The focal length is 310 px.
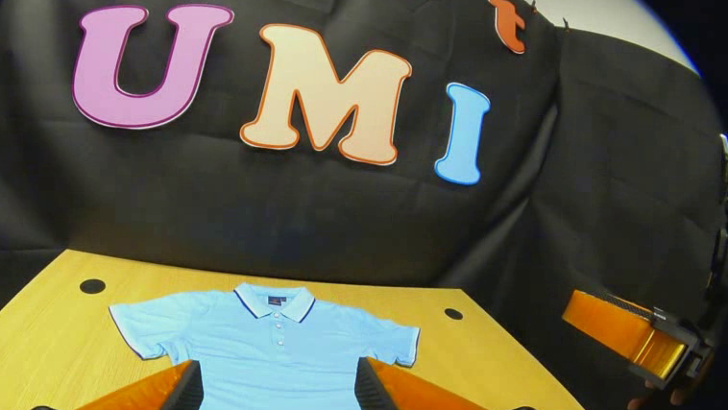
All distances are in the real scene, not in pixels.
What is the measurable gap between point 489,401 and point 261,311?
458 millimetres

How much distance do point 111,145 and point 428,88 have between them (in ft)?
2.201

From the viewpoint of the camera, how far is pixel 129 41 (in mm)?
366

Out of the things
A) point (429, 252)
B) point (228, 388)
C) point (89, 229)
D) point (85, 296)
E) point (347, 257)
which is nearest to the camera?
point (228, 388)

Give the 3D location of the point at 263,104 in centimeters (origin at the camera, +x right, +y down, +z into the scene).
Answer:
(-17.4, -21.7, 52.2)

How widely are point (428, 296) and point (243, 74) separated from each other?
2.375 feet

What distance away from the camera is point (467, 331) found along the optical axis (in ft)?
2.090

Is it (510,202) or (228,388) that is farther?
(510,202)

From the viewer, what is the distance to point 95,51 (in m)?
0.337

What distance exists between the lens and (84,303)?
1.044 ft

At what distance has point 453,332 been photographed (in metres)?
0.619

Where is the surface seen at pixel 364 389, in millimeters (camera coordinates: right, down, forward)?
(6, 97, 121)

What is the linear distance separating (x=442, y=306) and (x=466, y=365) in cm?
23.9

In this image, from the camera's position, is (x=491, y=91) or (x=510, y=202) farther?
(x=510, y=202)

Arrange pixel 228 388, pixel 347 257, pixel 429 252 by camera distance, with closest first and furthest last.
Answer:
pixel 228 388
pixel 347 257
pixel 429 252

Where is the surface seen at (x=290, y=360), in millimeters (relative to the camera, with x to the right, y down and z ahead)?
(-98, 260, 390)

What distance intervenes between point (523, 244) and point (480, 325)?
0.366 meters

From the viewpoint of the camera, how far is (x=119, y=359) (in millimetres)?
258

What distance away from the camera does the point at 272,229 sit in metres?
0.606

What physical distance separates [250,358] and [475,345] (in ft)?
1.589

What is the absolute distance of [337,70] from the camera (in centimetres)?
55.6

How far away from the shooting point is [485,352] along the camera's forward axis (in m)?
0.562

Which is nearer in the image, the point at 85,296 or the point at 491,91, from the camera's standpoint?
the point at 85,296
